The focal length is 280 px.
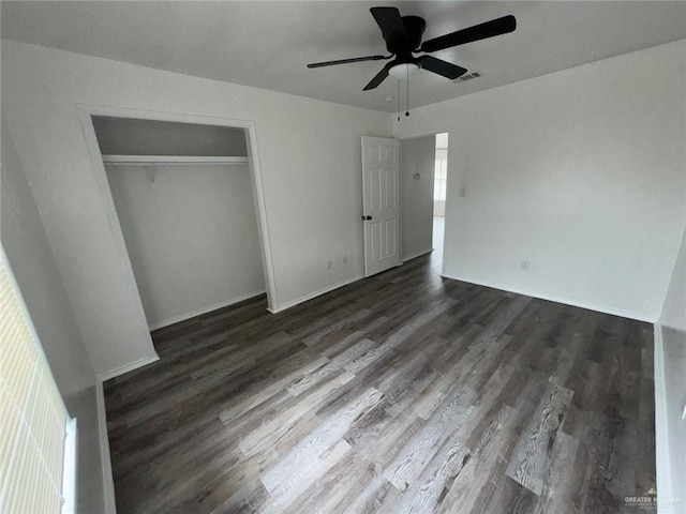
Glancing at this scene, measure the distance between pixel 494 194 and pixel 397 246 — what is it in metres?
1.71

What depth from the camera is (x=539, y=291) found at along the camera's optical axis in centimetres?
345

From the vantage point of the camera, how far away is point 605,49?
241 cm

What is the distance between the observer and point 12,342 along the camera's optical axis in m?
0.85

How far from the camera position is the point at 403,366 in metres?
2.34

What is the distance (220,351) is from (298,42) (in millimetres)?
2705

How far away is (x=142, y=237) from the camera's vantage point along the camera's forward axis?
3.01 metres

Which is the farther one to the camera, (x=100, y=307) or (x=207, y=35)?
(x=100, y=307)

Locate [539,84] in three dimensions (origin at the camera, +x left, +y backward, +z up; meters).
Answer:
(-2.11, -3.00, 1.86)

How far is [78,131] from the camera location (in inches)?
80.7

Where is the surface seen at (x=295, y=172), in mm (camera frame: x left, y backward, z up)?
(570, -3348, 1006)

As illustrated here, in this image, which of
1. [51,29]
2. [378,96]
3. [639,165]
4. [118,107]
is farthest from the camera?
[378,96]

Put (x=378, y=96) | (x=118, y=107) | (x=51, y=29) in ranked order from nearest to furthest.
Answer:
(x=51, y=29), (x=118, y=107), (x=378, y=96)

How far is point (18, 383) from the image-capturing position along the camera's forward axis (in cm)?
80

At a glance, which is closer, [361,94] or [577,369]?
[577,369]

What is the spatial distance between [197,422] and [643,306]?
418cm

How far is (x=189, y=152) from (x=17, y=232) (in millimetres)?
2218

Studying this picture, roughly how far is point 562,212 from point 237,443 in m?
3.78

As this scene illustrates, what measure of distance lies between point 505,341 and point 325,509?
2.08 m

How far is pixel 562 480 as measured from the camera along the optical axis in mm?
1448

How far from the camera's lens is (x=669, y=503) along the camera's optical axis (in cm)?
129

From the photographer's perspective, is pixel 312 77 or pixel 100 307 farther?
pixel 312 77

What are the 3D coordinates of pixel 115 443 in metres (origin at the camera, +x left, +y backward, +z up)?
(1.45, -1.78, -1.19)
